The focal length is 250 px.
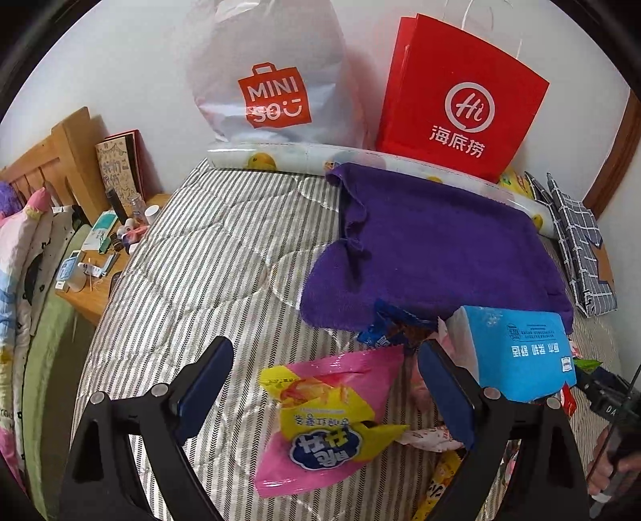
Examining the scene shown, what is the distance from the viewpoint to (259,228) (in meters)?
0.270

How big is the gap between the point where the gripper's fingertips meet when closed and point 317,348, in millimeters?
74

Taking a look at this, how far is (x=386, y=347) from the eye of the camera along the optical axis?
164 millimetres

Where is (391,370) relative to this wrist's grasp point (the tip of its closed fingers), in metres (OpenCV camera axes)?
(0.043, 0.029, 0.018)

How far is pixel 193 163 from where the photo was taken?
19.69 inches

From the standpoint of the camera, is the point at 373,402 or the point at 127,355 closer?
the point at 373,402

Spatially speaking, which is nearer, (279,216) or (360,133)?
(279,216)

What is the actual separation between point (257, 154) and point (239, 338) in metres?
0.246

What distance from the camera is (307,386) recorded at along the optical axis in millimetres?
142

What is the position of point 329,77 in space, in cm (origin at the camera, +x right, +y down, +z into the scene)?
(0.5, -24.3, 23.5)

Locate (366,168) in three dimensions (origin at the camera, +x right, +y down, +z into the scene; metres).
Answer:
(0.054, -0.139, 0.305)

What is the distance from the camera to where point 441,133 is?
30.7 centimetres

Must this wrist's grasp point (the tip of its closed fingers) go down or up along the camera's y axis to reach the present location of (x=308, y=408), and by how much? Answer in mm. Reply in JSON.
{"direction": "down", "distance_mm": 40}

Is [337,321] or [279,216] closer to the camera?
[337,321]

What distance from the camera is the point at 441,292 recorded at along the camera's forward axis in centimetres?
24.1

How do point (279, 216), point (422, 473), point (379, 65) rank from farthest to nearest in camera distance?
point (379, 65) > point (279, 216) > point (422, 473)

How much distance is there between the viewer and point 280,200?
0.303 m

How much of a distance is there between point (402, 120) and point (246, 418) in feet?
1.340

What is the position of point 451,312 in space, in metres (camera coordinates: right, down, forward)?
(0.107, 0.034, 0.189)

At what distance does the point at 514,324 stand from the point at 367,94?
1.400 feet

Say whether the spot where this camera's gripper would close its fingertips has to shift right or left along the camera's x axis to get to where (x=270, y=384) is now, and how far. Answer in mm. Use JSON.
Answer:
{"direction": "left", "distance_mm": 37}

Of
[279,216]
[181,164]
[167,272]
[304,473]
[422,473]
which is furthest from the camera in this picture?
[181,164]

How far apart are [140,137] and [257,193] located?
47.0 cm

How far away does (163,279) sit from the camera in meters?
0.216

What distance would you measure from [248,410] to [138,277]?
0.602 feet

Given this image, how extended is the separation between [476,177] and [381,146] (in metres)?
0.169

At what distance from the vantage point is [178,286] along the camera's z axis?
0.214 metres
